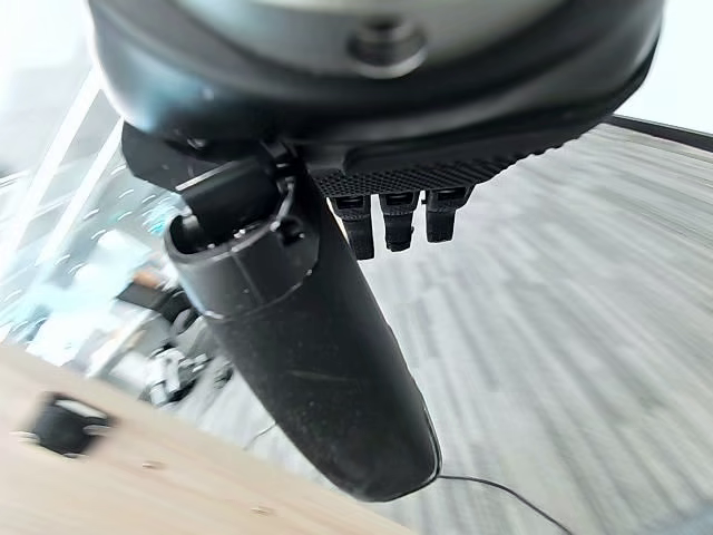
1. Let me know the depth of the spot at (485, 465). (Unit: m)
0.825 metres
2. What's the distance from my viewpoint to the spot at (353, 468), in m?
0.085 metres
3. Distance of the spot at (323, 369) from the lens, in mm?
70 millimetres
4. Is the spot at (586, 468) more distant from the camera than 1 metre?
Nope
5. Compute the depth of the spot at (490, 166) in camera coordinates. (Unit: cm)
6.9 centimetres
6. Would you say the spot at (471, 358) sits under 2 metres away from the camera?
Yep
